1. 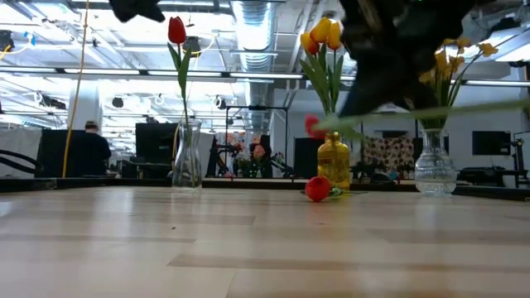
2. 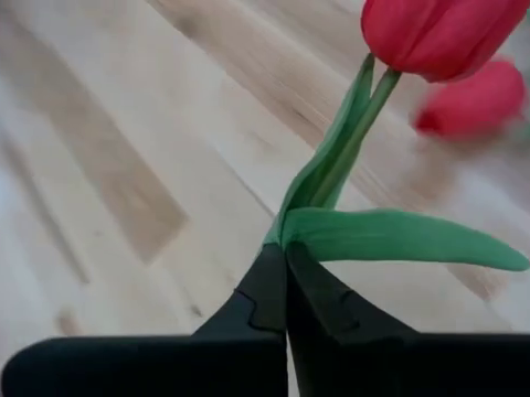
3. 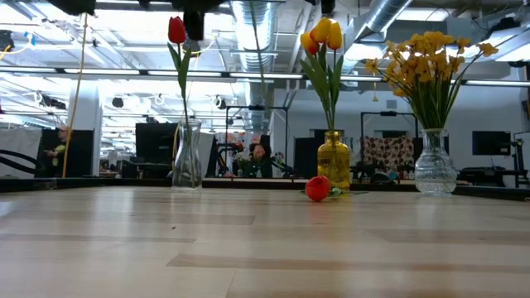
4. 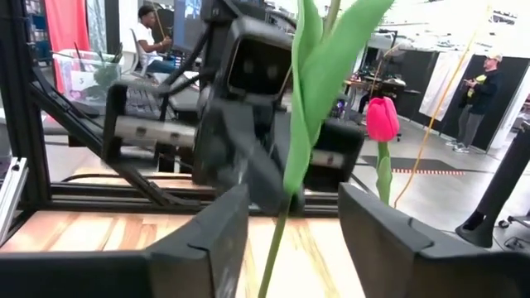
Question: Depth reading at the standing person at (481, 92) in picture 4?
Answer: That's 452.0 cm.

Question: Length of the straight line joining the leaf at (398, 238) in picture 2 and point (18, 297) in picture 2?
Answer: Best guess: 31.4 cm.

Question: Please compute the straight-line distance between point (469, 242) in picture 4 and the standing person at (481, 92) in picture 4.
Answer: Around 339.1 cm, point to point.

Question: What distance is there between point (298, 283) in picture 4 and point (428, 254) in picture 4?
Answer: Approximately 43.8 cm.

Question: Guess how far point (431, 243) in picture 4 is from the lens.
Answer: Estimated at 6.1 cm.

